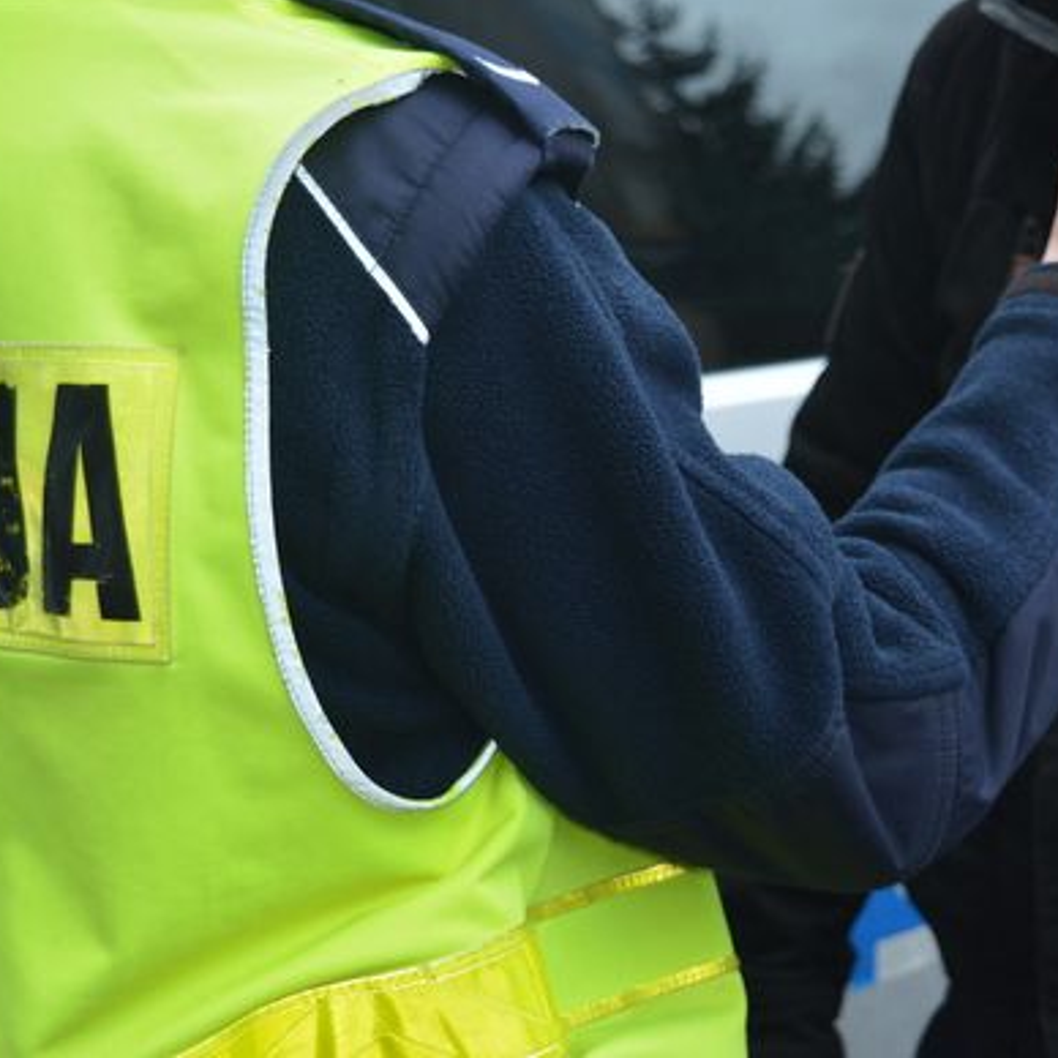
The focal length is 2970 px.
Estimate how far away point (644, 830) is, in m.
1.304
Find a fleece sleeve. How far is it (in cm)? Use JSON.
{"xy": [748, 579], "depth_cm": 125.2}
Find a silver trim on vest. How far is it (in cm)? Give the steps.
Position in the image: (265, 486)
Edge pixels: (293, 137), (353, 792)
Span in pixels = √((353 − 293)² + (792 − 137)²) = 658 px
Physical span ≈ 26.7 cm
Distance = focal length × physical span / span in pixels = 2970 × 26.7 / 658 = 120.5 cm
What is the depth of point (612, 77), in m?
2.341
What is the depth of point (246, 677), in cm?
121.5
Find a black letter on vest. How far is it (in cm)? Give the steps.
Position in the image: (102, 505)
Edge pixels: (77, 385), (104, 617)
Span in pixels = √((104 − 77)² + (617 − 385)²) = 234 px
Physical span ≈ 9.6 cm
Distance = focal length × physical span / span in pixels = 2970 × 9.6 / 234 = 121.8 cm
